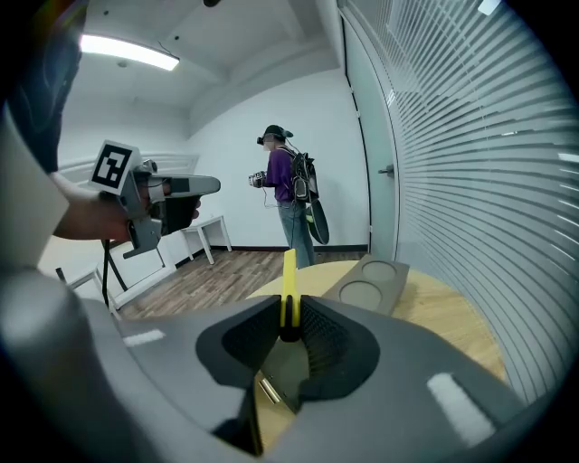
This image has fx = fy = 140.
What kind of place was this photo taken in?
It was taken indoors, in a room with white walls and a wood-look floor.
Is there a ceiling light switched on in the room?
Yes, a long ceiling light is on.
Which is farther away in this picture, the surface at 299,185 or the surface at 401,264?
Comparing how far the surface at 299,185 and the surface at 401,264 are from the camera, the farther is the surface at 299,185.
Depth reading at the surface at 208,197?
From the viewpoint of this photo, the surface at 208,197 is 2.42 meters away.
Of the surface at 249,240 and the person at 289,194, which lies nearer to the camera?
Depth-wise, of the surface at 249,240 and the person at 289,194, the nearer is the person at 289,194.
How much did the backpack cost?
The photo can't show what the backpack cost, so I can't tell.
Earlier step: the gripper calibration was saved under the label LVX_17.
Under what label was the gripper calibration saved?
The gripper calibration was saved under the label LVX_17.
